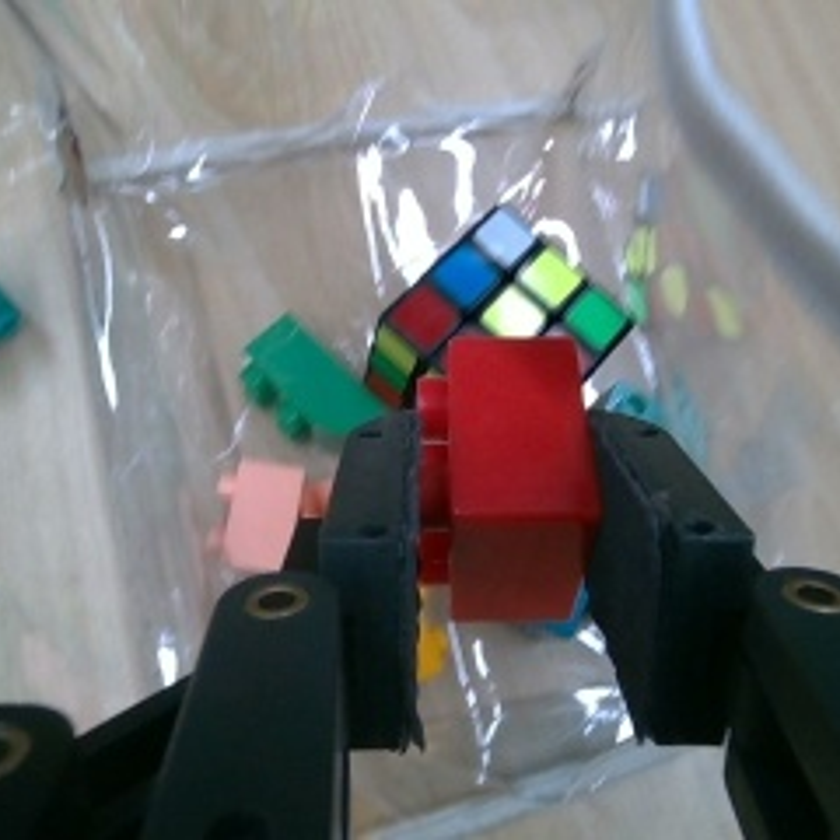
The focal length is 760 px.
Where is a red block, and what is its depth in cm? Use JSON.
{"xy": [519, 460], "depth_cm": 9.7}
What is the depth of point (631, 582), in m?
0.08
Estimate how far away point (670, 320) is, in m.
0.29
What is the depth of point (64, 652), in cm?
23.1
